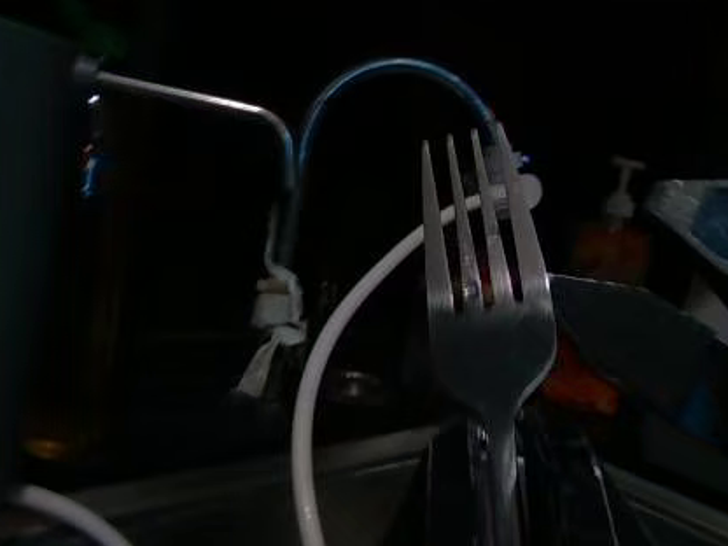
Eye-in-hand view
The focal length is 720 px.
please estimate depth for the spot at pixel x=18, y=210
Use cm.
Approx. 34.2 centimeters
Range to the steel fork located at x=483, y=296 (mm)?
Approx. 123 millimeters
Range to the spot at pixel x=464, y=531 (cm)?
Approx. 7.8 centimeters
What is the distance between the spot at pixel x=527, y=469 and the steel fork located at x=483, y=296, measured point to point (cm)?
Approx. 4.2 centimeters
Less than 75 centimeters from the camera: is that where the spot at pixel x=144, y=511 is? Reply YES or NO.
YES
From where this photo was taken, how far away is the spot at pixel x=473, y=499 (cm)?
Approx. 8.2 centimeters
